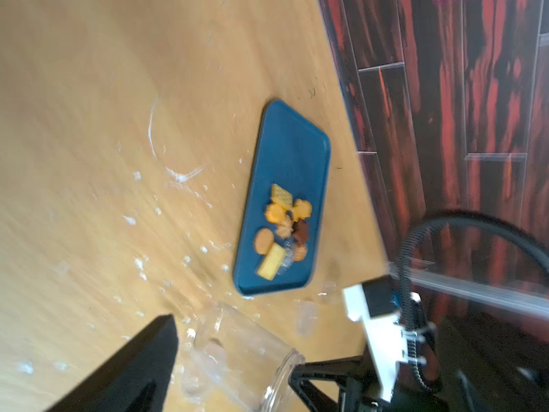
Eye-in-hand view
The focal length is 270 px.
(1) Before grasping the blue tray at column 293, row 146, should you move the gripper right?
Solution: No
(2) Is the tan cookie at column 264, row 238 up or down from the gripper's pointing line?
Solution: Down
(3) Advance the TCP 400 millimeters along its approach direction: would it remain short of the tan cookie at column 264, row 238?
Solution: No
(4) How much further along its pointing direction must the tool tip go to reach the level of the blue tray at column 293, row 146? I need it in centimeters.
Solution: About 43 centimeters
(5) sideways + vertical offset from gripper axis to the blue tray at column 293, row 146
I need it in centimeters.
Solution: 1 centimeter left; 10 centimeters down
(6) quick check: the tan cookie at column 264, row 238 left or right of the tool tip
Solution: Left
